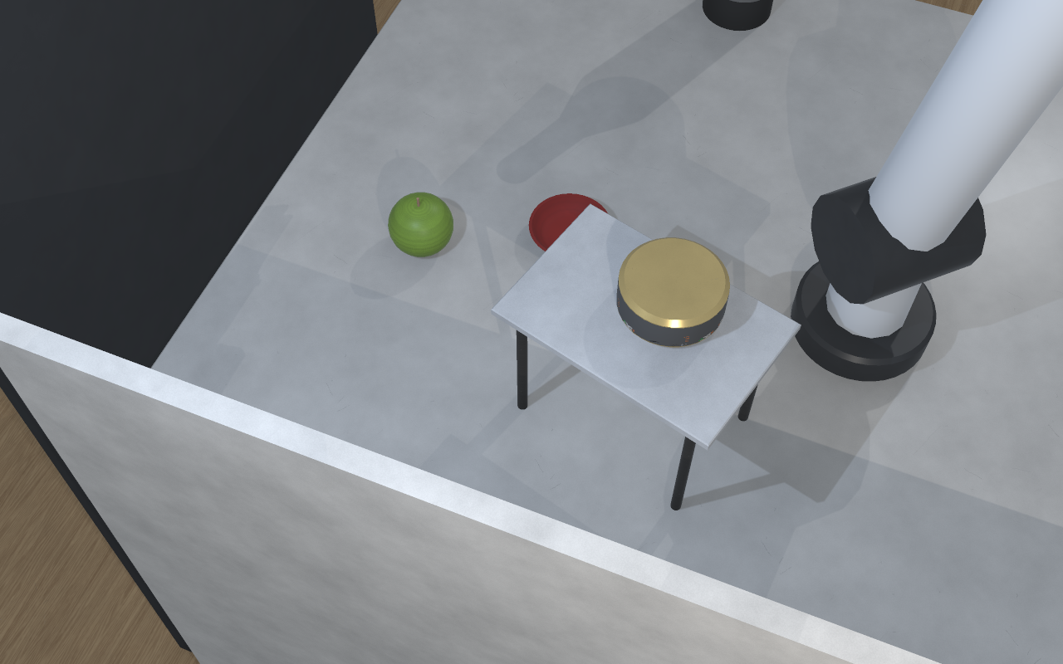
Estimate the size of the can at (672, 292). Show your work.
Actual size ≈ 8.2 cm
Edges: (618, 284), (726, 300)
Size in the image = sqrt((726 - 618)^2 + (300 - 284)^2) = 109 px
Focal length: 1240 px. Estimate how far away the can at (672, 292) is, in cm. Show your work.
Distance from the camera = focal length * actual size / size in the image = 1240 * 8.2 / 109 = 93.3 cm
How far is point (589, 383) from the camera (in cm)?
110.6
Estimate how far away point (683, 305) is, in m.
0.930
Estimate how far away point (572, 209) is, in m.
1.206
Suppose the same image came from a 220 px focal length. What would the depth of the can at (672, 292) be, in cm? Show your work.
Distance from the camera = focal length * actual size / size in the image = 220 * 8.2 / 109 = 16.6 cm
